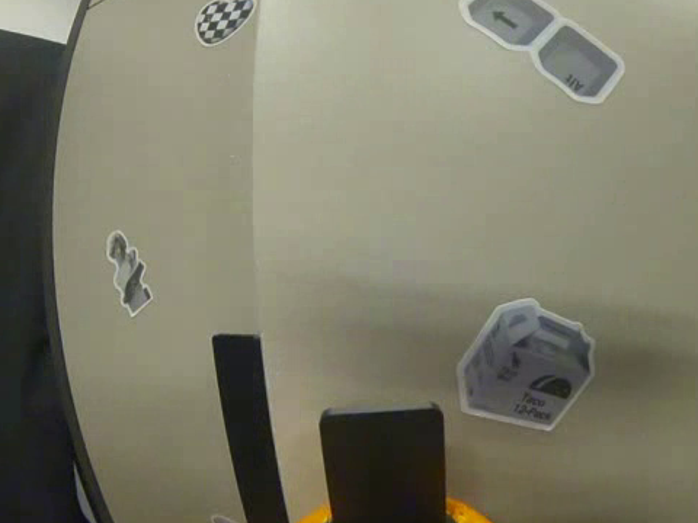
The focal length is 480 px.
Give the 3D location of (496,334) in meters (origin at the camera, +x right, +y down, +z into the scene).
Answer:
(0.053, 0.029, 0.160)

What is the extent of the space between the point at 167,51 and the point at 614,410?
1.121 feet

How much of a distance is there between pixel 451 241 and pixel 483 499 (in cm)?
11.9

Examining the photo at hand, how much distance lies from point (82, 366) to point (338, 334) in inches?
9.76

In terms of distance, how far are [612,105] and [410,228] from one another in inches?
3.67

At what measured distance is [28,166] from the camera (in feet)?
3.31

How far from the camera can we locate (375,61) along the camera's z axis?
17.1 cm

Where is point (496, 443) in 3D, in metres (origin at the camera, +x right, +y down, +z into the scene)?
(0.056, 0.079, 0.161)

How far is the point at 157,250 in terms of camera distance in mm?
268

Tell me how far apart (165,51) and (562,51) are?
0.25 meters

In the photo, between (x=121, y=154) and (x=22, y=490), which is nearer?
(x=121, y=154)

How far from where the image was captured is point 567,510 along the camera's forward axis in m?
0.15

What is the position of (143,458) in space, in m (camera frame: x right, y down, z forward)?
(-0.153, 0.156, 0.288)

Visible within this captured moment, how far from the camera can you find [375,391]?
171 mm

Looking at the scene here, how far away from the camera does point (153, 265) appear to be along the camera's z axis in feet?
0.89

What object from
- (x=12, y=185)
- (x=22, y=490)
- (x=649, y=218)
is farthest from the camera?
(x=12, y=185)

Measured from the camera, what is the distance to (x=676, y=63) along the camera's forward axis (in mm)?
133

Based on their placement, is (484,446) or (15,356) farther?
(15,356)

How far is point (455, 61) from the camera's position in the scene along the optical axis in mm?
161

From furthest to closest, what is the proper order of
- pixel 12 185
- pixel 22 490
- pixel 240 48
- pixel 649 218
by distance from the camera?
pixel 12 185 > pixel 22 490 > pixel 240 48 > pixel 649 218

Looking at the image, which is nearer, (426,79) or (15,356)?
(426,79)

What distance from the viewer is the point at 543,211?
154mm

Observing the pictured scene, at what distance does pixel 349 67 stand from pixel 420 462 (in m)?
0.16
